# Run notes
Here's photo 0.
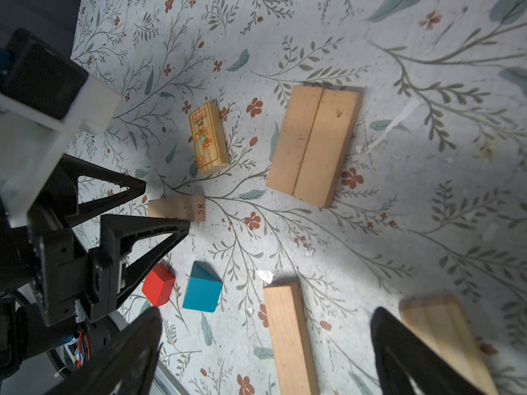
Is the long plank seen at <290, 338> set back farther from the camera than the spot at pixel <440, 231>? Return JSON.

{"answer": true}

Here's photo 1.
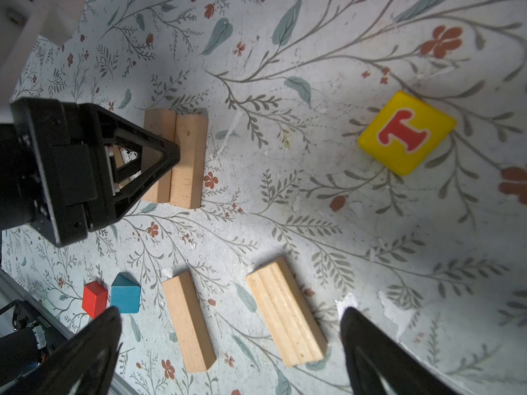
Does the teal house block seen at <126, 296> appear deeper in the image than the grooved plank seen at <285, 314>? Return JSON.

{"answer": true}

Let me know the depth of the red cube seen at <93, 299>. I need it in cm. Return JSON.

{"answer_cm": 24.2}

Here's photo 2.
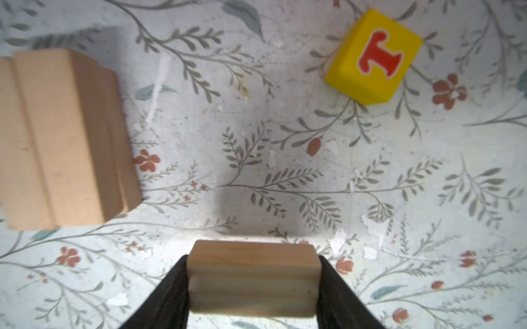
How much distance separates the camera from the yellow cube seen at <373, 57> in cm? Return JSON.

{"answer_cm": 8.4}

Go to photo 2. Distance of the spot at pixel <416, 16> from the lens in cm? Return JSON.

{"answer_cm": 9.8}

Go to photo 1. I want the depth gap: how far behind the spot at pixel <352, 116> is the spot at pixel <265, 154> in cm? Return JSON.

{"answer_cm": 2.2}

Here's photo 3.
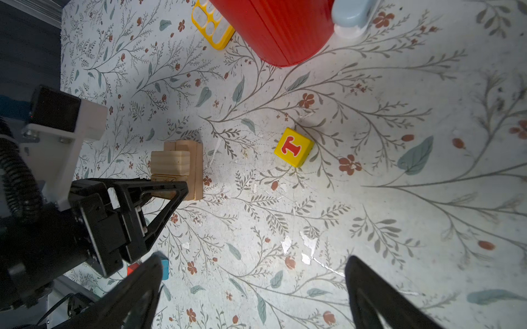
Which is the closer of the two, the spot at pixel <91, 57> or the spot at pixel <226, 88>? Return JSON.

{"answer": "spot at pixel <226, 88>"}

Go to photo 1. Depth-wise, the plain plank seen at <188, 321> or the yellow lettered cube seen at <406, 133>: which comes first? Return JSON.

{"answer": "yellow lettered cube"}

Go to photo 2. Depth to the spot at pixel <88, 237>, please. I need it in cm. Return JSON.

{"answer_cm": 12.4}

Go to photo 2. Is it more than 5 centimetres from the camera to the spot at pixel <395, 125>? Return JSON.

{"answer": true}

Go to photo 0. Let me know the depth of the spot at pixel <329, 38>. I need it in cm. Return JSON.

{"answer_cm": 16.6}

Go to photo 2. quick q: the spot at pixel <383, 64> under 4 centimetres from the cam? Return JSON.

{"answer": false}

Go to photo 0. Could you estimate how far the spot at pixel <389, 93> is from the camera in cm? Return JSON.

{"answer_cm": 14.4}

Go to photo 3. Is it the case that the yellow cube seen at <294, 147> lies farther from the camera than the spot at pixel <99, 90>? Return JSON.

{"answer": false}

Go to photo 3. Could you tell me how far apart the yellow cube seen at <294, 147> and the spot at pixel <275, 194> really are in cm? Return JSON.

{"answer_cm": 5.9}

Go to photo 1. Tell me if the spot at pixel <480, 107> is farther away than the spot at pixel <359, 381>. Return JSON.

{"answer": true}

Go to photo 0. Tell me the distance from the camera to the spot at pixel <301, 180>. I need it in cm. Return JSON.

{"answer_cm": 15.9}

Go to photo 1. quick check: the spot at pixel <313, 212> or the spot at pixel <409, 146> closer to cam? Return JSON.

{"answer": "spot at pixel <409, 146>"}

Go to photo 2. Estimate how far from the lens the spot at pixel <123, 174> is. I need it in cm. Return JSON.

{"answer_cm": 10.4}

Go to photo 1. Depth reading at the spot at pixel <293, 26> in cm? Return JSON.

{"answer_cm": 15.8}

